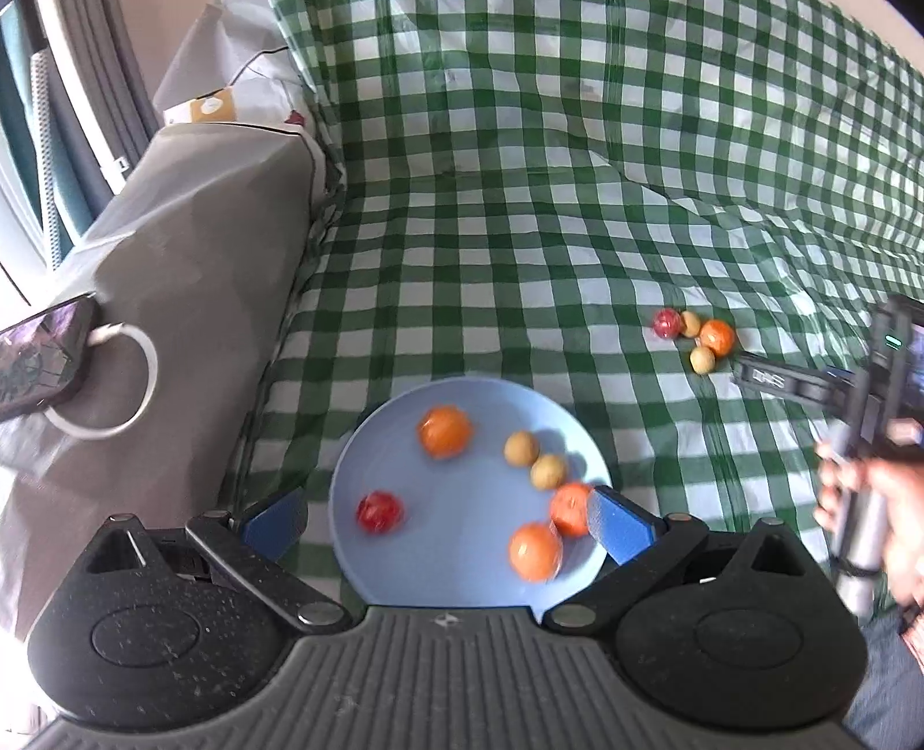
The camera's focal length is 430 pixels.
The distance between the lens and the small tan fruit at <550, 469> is 295 millimeters.
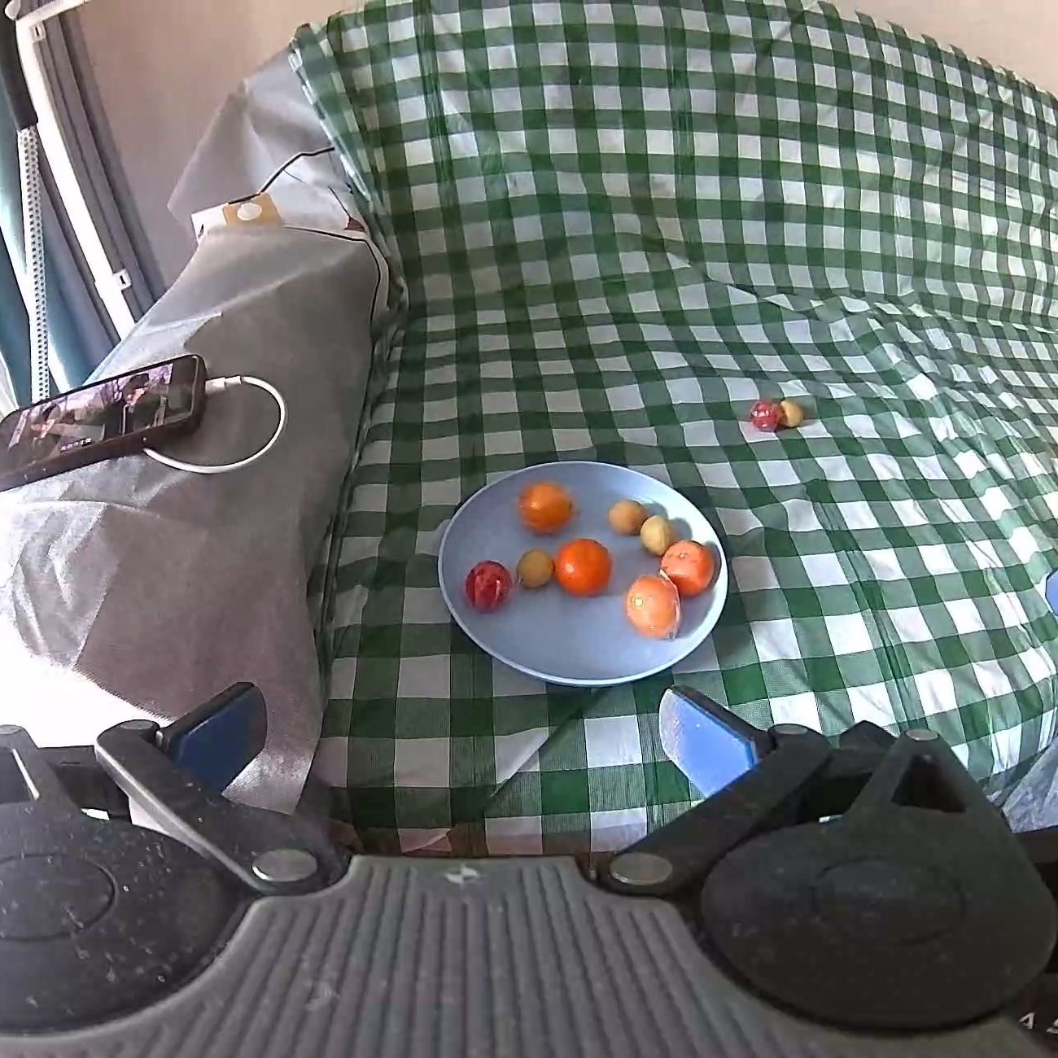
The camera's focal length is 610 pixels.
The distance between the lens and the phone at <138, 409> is 315 millimeters.
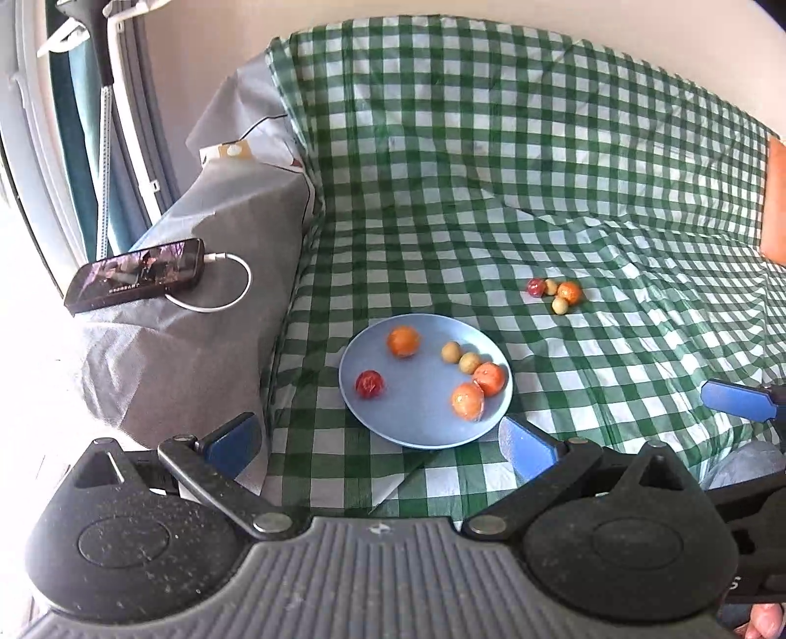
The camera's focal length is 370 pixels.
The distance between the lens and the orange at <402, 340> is 434 millimeters.
